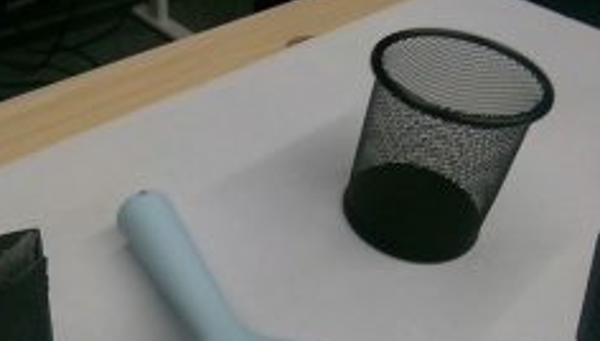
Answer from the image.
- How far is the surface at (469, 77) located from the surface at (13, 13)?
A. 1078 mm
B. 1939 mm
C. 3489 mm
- B. 1939 mm
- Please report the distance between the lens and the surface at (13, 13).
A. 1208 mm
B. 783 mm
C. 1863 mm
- C. 1863 mm
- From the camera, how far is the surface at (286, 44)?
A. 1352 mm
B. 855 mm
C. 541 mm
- C. 541 mm
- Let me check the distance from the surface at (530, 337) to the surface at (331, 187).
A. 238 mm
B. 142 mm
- B. 142 mm
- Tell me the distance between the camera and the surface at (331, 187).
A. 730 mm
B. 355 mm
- B. 355 mm
